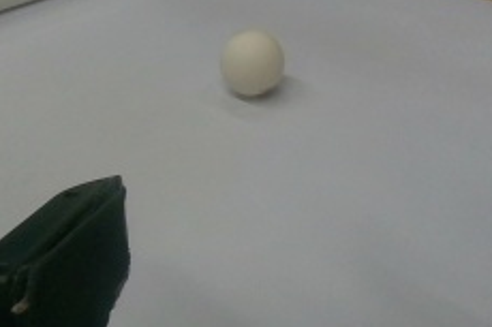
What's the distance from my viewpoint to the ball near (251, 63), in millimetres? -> 271 millimetres
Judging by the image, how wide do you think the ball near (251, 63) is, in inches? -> 1.5 inches
